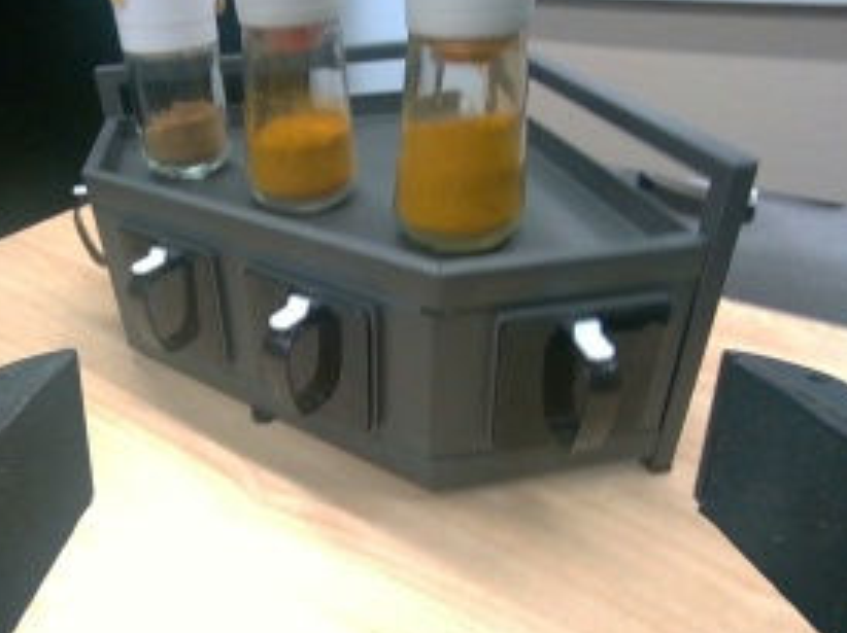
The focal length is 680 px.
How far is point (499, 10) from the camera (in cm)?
26.9
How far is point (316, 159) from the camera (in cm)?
36.6
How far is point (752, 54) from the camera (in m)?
1.273
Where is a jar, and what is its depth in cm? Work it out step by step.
Location: (459, 199)
Edges: (403, 102), (524, 108)
Span in the image = sqrt((524 - 403)^2 + (108 - 102)^2) = 121 px
Physical span ≈ 5.4 cm
Depth = focal length * physical span / span in the image = 680 * 5.4 / 121 = 30.3 cm
